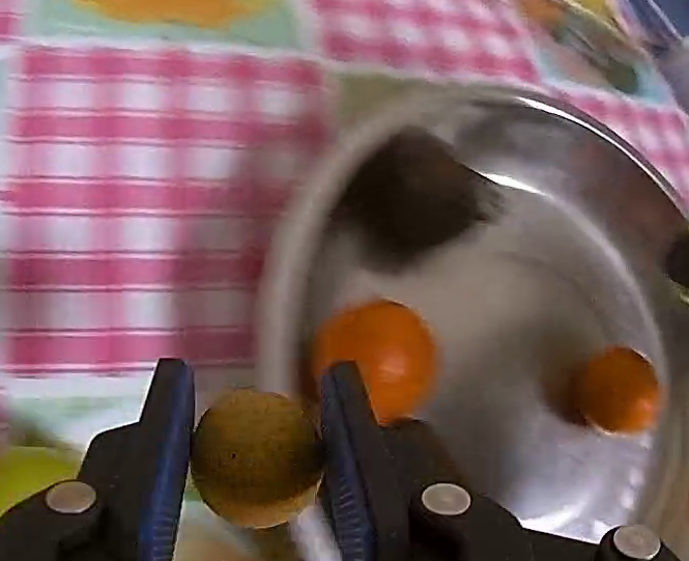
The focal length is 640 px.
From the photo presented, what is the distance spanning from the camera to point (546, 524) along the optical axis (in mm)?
236

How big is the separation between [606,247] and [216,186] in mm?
187

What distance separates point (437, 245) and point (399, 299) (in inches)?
1.30

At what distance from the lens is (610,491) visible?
25.3cm

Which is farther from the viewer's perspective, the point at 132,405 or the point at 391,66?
the point at 391,66

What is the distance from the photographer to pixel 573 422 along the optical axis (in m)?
0.257

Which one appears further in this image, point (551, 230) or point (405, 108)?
point (551, 230)

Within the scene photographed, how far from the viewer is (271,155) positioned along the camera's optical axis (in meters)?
0.237

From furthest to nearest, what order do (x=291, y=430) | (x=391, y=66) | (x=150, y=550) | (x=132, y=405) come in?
(x=391, y=66)
(x=132, y=405)
(x=291, y=430)
(x=150, y=550)

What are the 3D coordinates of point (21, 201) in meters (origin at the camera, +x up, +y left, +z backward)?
(0.025, 0.109, -0.195)

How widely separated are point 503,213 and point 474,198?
0.139 feet

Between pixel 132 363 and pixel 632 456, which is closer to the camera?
pixel 132 363

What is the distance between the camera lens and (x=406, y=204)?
23.1 cm

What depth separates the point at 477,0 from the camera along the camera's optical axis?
32.3 cm

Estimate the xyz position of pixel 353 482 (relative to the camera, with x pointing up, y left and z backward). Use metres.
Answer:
(-0.028, -0.002, -0.084)

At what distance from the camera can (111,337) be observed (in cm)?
19.6

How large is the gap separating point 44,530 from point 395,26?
0.272 m

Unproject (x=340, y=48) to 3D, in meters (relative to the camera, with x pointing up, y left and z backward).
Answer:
(0.101, 0.000, -0.266)

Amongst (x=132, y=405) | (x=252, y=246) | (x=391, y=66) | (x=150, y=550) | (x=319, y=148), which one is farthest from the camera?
(x=391, y=66)

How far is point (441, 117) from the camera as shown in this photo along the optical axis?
0.243m

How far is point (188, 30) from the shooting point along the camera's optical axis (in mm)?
240

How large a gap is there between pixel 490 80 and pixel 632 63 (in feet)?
0.457

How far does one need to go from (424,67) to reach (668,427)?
207mm
